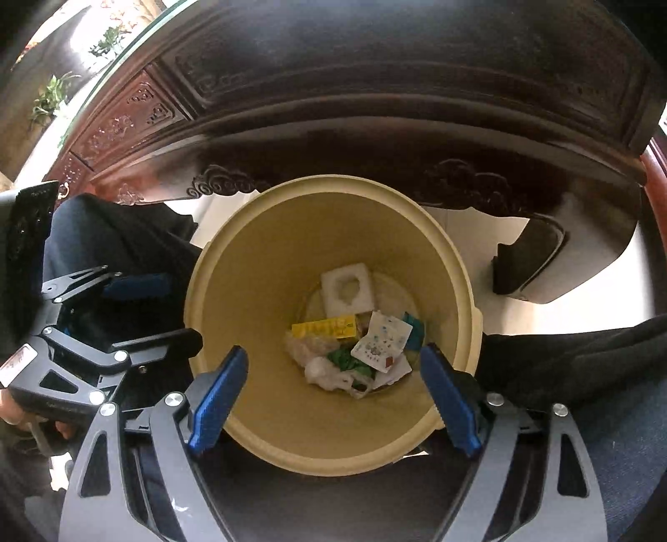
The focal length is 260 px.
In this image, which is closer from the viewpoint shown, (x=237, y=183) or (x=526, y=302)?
(x=237, y=183)

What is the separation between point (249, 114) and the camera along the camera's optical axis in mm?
207

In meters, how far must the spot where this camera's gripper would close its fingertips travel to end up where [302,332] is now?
0.312

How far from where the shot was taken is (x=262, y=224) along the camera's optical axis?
0.280 meters

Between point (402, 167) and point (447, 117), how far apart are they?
67 mm

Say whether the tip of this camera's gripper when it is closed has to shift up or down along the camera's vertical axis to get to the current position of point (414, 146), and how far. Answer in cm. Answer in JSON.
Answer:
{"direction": "up", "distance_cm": 15.2}

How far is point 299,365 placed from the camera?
1.361 feet

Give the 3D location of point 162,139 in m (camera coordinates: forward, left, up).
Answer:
(0.258, 0.237, 0.196)

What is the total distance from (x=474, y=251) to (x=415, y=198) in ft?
1.069

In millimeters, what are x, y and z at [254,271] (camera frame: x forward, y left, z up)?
(328, 104, 12)

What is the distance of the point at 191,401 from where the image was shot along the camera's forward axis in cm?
7.1

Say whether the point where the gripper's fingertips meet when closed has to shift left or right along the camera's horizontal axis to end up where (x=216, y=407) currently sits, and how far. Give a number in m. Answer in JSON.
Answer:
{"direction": "left", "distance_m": 0.042}

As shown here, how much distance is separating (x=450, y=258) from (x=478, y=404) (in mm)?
142

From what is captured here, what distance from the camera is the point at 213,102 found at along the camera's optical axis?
0.197 m

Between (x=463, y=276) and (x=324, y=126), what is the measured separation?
0.176 metres

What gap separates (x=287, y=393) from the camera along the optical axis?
1.080 feet

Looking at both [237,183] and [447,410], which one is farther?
[237,183]

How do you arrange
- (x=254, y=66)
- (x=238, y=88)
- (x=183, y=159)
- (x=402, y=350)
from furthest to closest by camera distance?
(x=402, y=350) → (x=183, y=159) → (x=238, y=88) → (x=254, y=66)

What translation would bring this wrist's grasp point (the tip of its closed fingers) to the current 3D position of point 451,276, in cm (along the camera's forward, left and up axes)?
(5.9, -9.4, 4.0)

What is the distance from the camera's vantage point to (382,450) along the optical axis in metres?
0.172

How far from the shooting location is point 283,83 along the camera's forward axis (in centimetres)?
17.0

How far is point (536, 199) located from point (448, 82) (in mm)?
135

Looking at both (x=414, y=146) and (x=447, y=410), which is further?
(x=414, y=146)

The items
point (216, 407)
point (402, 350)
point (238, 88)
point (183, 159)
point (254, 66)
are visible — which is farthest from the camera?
point (402, 350)

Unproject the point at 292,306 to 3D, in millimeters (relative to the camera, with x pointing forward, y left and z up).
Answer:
(440, 69, -46)

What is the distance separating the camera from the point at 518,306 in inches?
16.60
